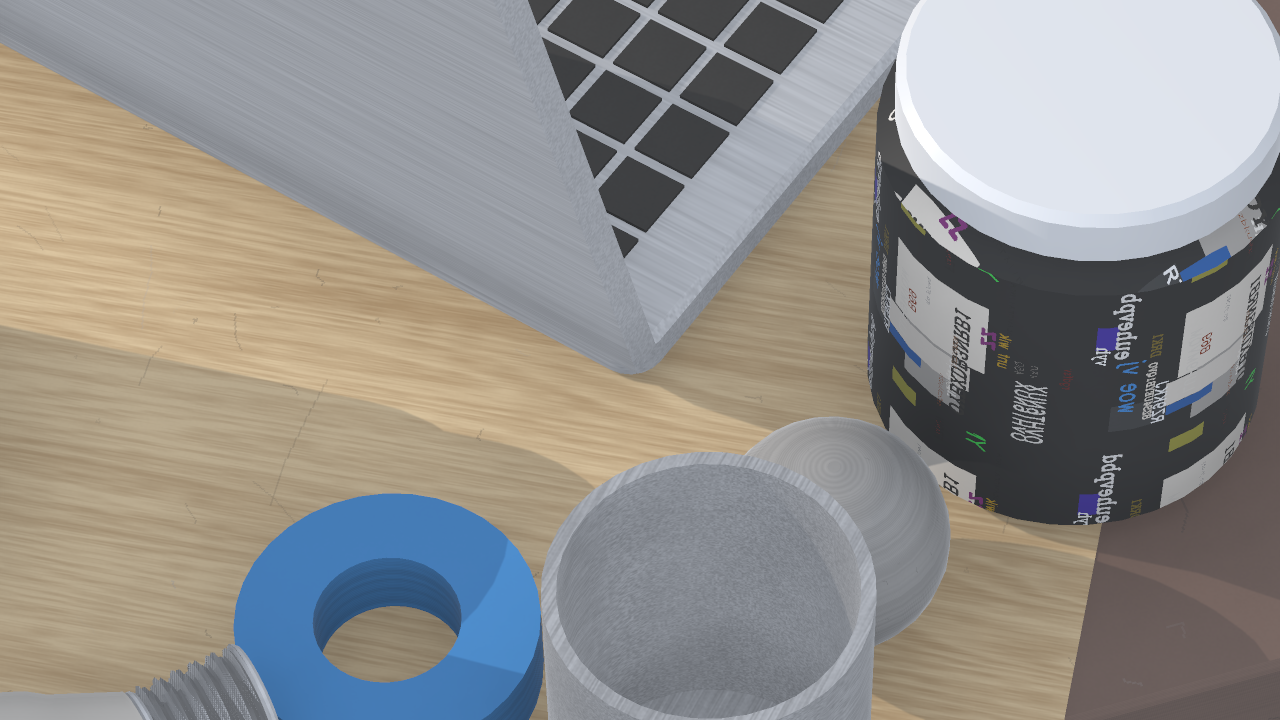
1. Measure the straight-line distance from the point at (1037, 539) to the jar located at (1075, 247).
10.1 cm
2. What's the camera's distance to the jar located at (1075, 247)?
90.6 cm
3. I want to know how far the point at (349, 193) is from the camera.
101.4 cm
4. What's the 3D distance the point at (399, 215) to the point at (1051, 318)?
16.5 cm
